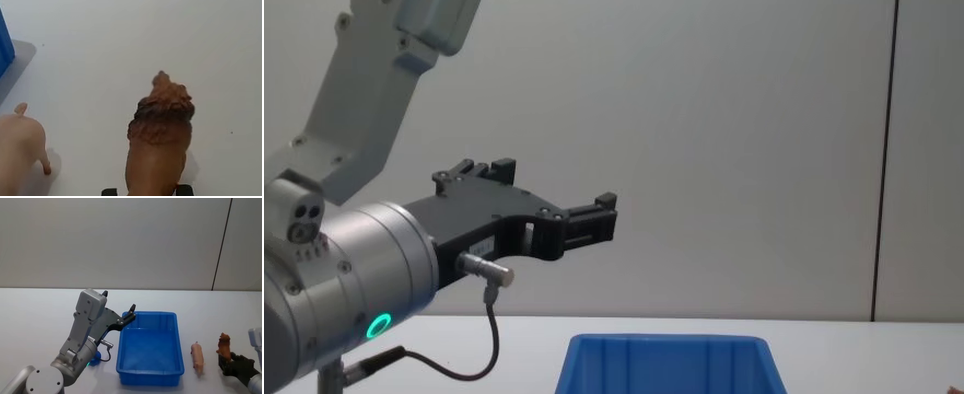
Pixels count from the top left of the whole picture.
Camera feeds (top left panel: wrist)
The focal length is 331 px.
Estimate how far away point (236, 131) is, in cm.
23.5
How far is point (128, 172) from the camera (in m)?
0.169
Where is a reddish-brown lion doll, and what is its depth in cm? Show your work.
Location: (157, 156)
Endpoints: (126, 164), (180, 177)
Size in the image = sqrt((180 - 126)^2 + (177 - 164)^2) = 56 px
Real size: about 2.8 cm
Depth = focal length * real size / size in the image = 331 * 2.8 / 56 = 16.6 cm
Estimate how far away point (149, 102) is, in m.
0.171
